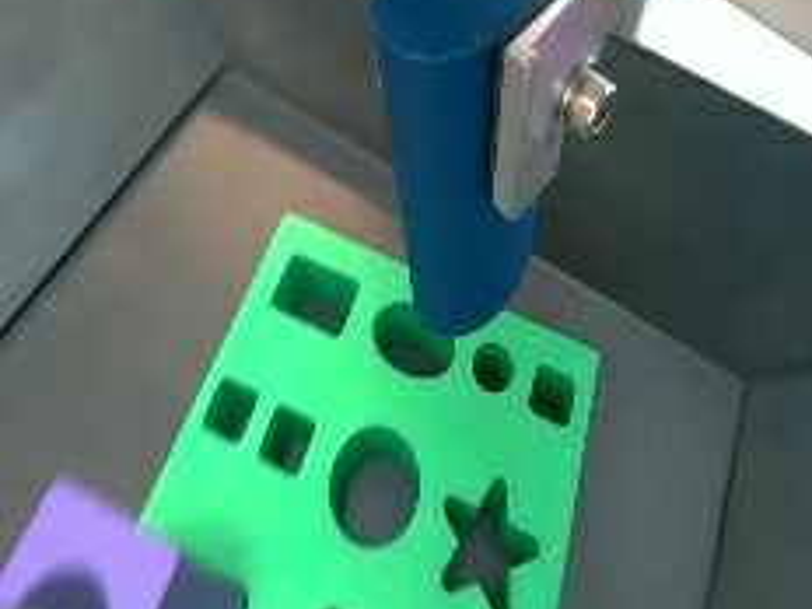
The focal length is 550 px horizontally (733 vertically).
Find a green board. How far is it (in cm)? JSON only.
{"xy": [390, 491], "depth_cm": 36.3}
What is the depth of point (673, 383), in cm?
40.4
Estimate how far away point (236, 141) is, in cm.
48.6
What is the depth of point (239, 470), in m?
0.32
